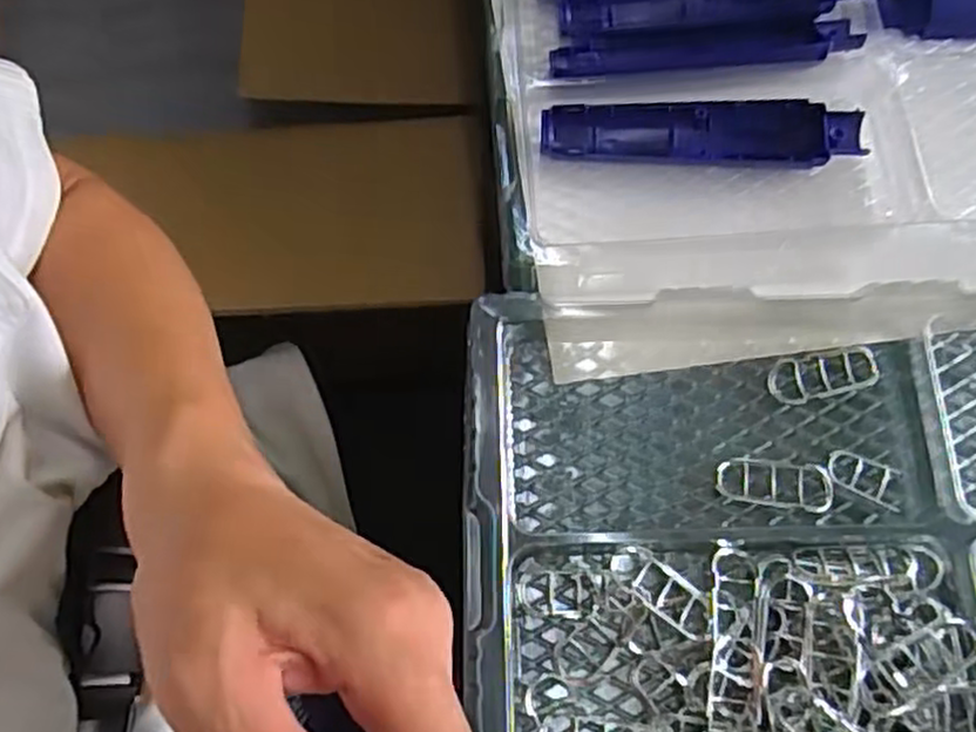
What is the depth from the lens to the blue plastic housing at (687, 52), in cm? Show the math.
Edges: (548, 60), (866, 38)
Physical span across the line of sight ≈ 17.9 cm
Apparent span = sqrt((866 - 548)^2 + (60 - 38)^2) = 319 px
Focal length ≈ 810 px
Depth = focal length * physical span / apparent span = 810 * 17.9 / 319 = 45.5 cm
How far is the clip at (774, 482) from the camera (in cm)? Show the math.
Edges: (714, 476), (834, 492)
Physical span across the line of sight ≈ 5.7 cm
Apparent span = sqrt((834 - 714)^2 + (492 - 476)^2) = 121 px
Depth = focal length * physical span / apparent span = 810 * 5.7 / 121 = 38.2 cm
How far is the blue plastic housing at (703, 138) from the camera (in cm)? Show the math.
Edges: (540, 134), (859, 134)
Physical span across the line of sight ≈ 17.4 cm
Apparent span = 859 - 540 = 319 px
Depth = focal length * physical span / apparent span = 810 * 17.4 / 319 = 44.2 cm
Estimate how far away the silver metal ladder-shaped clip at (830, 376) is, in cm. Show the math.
Edges: (766, 386), (878, 366)
Physical span across the line of sight ≈ 5.6 cm
Apparent span = sqrt((878 - 766)^2 + (386 - 366)^2) = 114 px
Depth = focal length * physical span / apparent span = 810 * 5.6 / 114 = 39.8 cm
